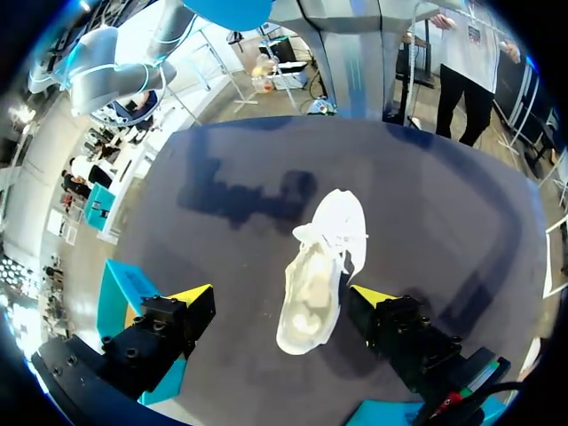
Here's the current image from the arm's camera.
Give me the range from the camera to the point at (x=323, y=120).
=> around 477 mm
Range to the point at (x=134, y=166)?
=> around 1013 mm
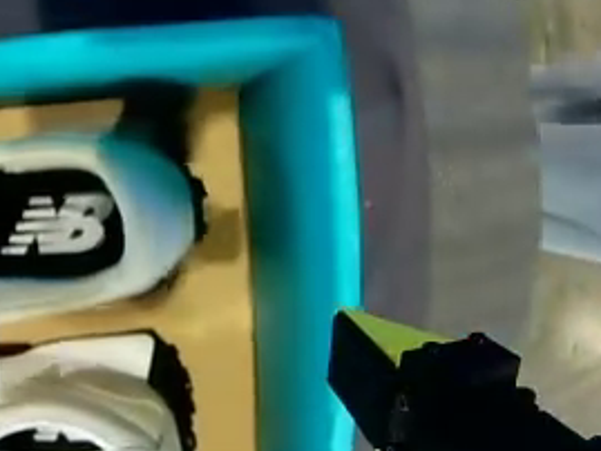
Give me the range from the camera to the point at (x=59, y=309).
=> around 182 mm
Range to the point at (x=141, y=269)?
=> around 157 mm
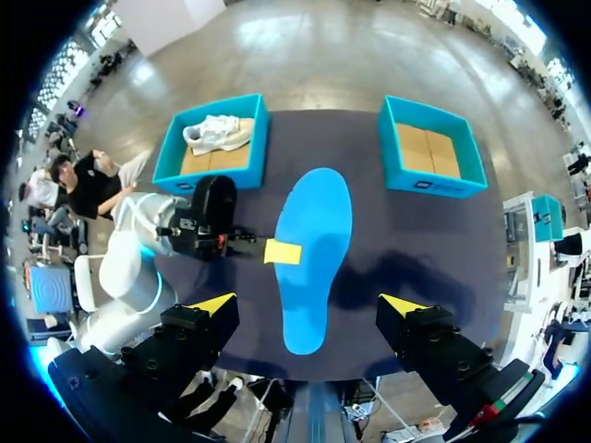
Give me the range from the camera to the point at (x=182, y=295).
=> around 562 mm
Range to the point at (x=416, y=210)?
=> around 582 mm
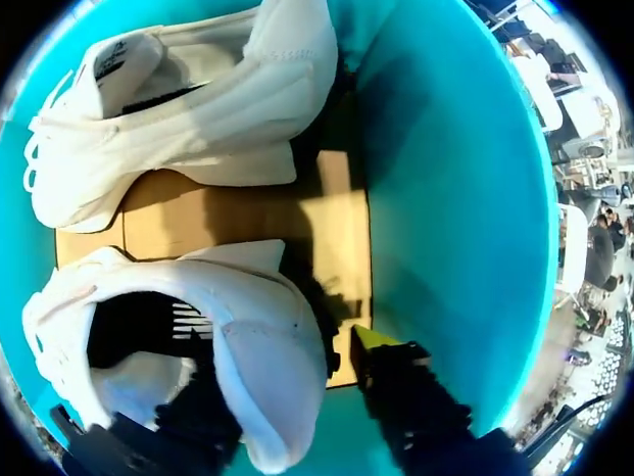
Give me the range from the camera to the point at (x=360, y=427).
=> around 108 mm
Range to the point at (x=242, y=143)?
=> around 98 mm
